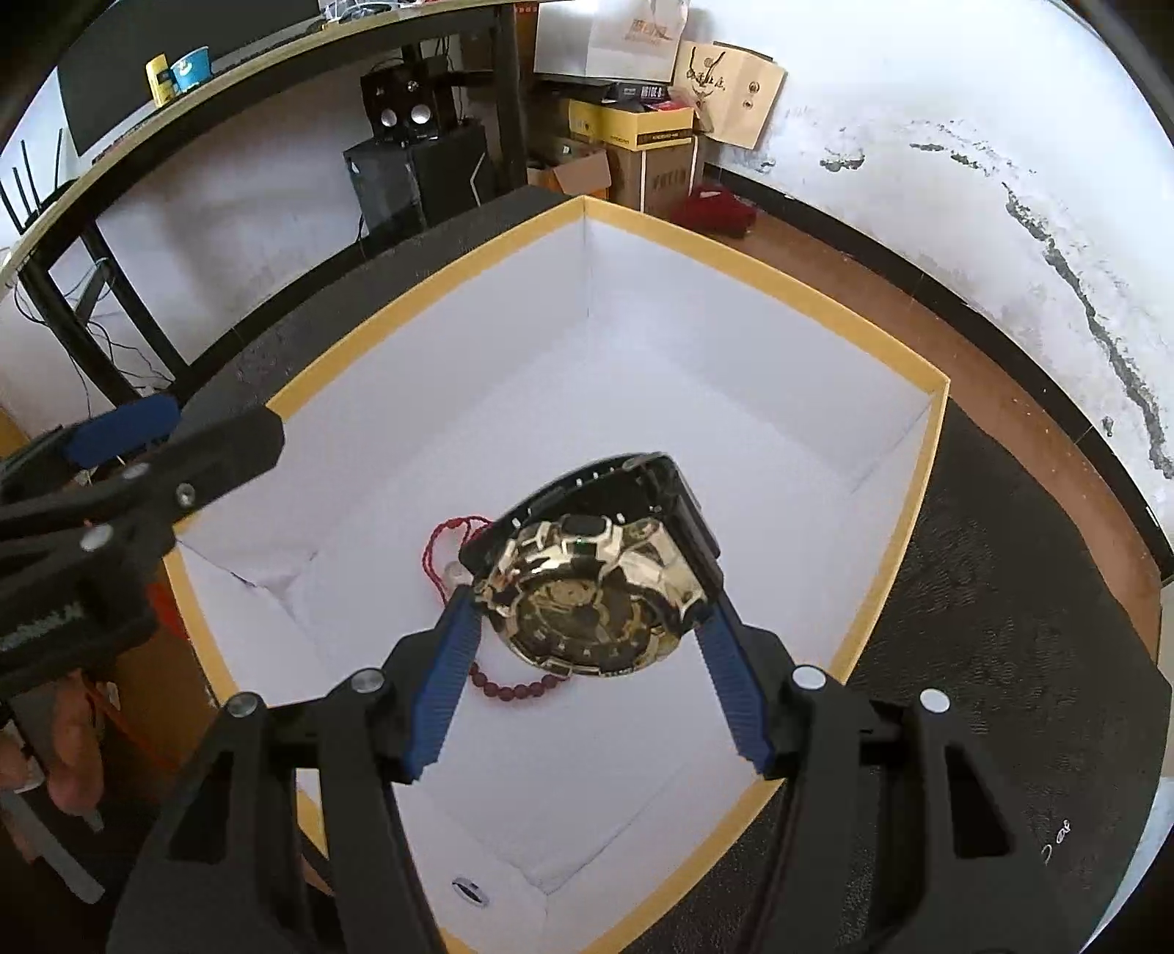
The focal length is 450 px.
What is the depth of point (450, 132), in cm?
73.1
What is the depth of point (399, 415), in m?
0.242
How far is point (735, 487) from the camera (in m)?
0.259
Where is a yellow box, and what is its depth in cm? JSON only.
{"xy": [629, 127], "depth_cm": 88.2}
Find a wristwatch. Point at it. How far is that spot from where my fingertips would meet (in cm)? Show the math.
Where the fingertips would meet: at (593, 605), depth ≈ 12.9 cm
Wristwatch: at (593, 577), depth ≈ 9.0 cm
Ahead = object depth - fingertip depth = 9.0 - 12.9 = -3.9 cm
Right of the fingertips ≈ 0.0 cm
Down from the fingertips ≈ -1.7 cm
Straight-line distance = √(ahead² + right² + down²) = √((-3.9)² + 0.0² + (-1.7)²) = 4.3 cm
